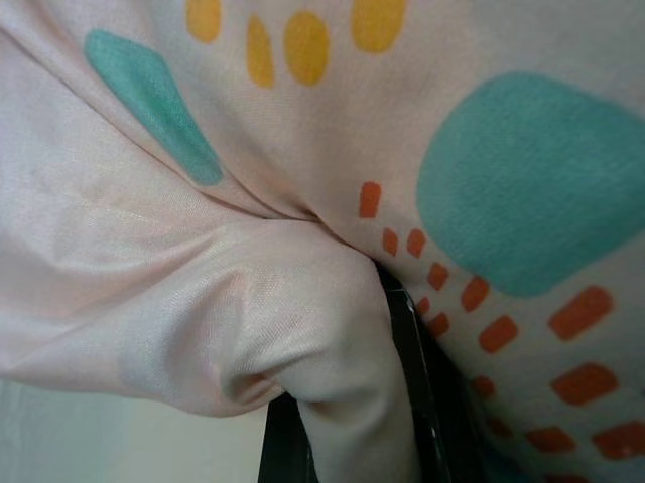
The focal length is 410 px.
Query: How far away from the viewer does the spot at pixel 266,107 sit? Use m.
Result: 0.063m
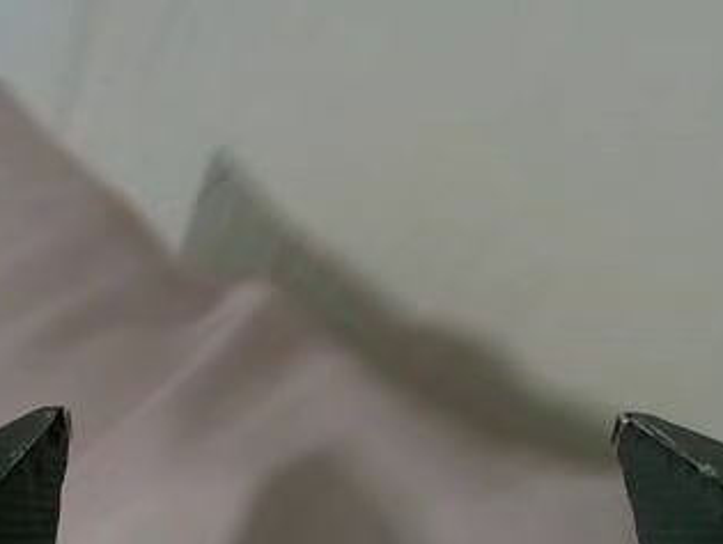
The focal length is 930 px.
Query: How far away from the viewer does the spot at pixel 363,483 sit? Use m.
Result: 0.140m
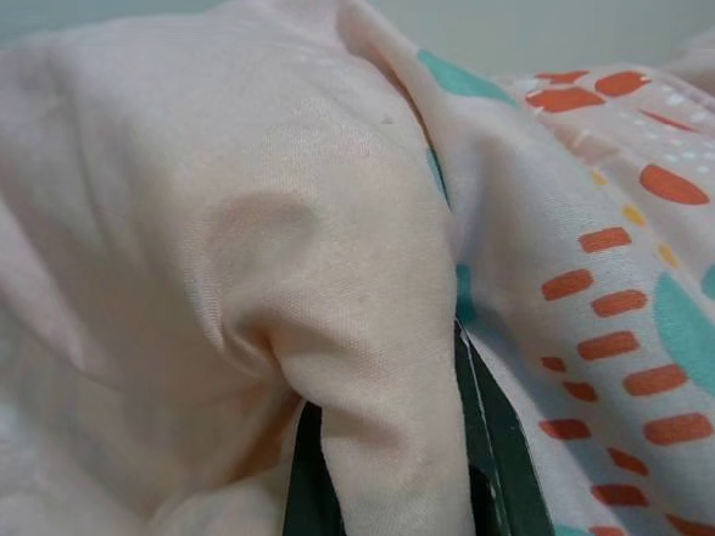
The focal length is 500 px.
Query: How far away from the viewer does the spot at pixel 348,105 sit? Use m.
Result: 0.092m
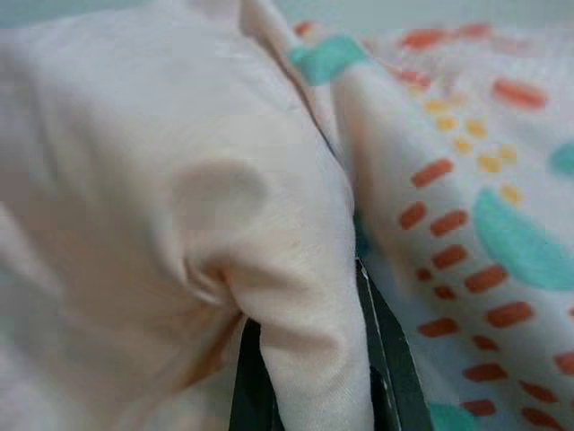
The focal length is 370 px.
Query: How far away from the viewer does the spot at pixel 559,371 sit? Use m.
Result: 0.066m
